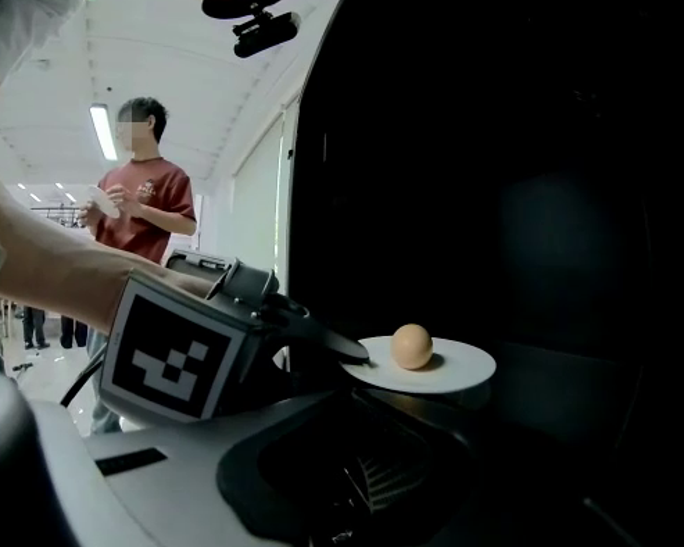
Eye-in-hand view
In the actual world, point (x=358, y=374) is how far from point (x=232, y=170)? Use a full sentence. The estimated distance from point (x=232, y=170) to point (x=358, y=374) is 383.5 cm.
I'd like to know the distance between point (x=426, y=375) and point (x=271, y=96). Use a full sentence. Point (x=271, y=96) lies at a distance from point (x=426, y=375) of about 266.7 cm.
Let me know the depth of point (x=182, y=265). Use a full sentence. In this image, the depth of point (x=182, y=265) is roughly 16.5 cm.
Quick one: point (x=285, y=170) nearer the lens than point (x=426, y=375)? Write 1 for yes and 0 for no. 0
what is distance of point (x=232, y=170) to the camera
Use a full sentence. Relative to the camera, point (x=232, y=170) sits at a depth of 305.5 cm.
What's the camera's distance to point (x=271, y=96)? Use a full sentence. From where the picture was taken, point (x=271, y=96) is about 180.2 cm away.
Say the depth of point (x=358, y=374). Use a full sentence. Point (x=358, y=374) sits 16.2 cm from the camera.
